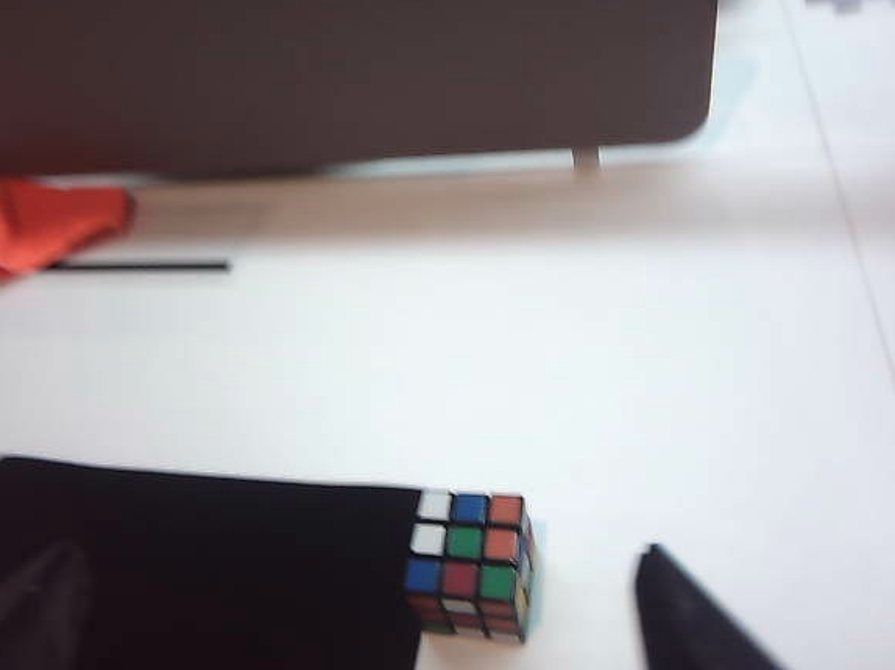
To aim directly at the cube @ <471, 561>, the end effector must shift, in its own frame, down.
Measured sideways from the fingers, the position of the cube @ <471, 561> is 3 cm to the right.
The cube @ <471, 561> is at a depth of 36 cm.
